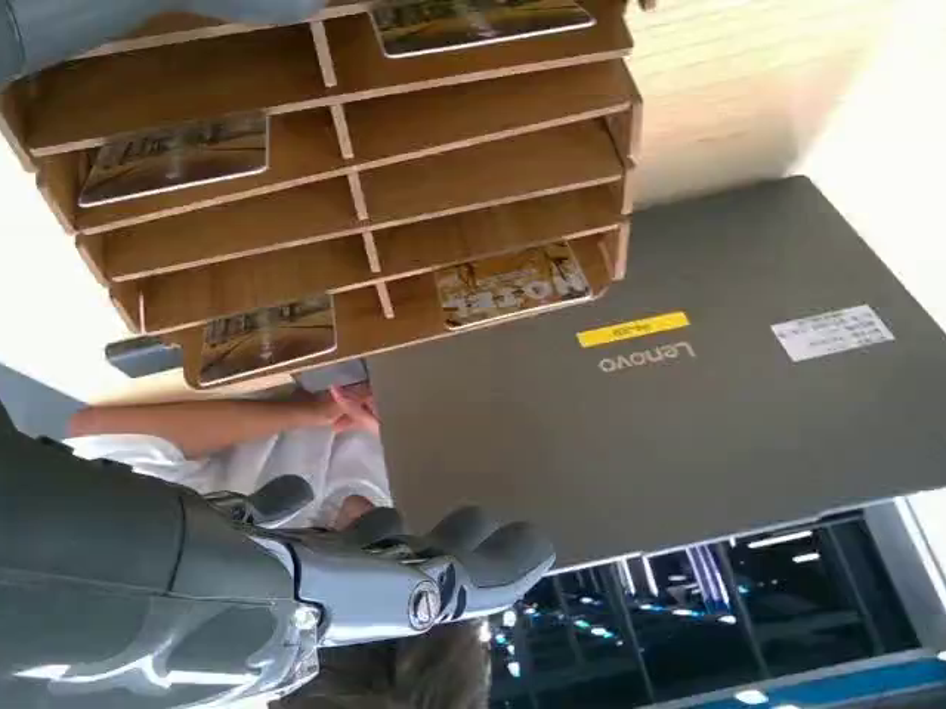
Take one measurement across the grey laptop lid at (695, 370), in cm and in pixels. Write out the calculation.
Physical size ~ 34.0 cm
Opposite edges: (384, 439), (929, 319)
Size in pixels = sqrt((929 - 384)**2 + (439 - 319)**2) = 558 px
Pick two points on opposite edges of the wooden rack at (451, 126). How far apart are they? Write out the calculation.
Physical size ~ 20.3 cm
Opposite edges: (58, 218), (638, 130)
Size in pixels = sqrt((638 - 58)**2 + (218 - 130)**2) = 587 px
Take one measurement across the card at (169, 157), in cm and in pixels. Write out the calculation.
Physical size ~ 5.5 cm
Opposite edges: (89, 174), (268, 138)
Size in pixels = sqrt((268 - 89)**2 + (174 - 138)**2) = 183 px
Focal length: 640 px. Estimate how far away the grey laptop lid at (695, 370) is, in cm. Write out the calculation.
Depth = focal length * physical size / size in pixels = 640 * 34.0 / 558 = 39.0 cm
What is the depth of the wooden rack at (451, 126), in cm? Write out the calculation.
Depth = focal length * physical size / size in pixels = 640 * 20.3 / 587 = 22.1 cm
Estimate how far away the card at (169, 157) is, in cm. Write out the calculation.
Depth = focal length * physical size / size in pixels = 640 * 5.5 / 183 = 19.2 cm
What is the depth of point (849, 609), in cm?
473.4
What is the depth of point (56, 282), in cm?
42.7
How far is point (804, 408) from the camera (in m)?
0.366
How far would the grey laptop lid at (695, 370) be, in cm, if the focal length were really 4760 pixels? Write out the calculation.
Depth = focal length * physical size / size in pixels = 4760 * 34.0 / 558 = 290.0 cm
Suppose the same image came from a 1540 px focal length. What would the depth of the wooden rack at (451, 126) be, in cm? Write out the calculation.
Depth = focal length * physical size / size in pixels = 1540 * 20.3 / 587 = 53.3 cm
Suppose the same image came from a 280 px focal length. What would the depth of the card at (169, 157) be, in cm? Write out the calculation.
Depth = focal length * physical size / size in pixels = 280 * 5.5 / 183 = 8.4 cm
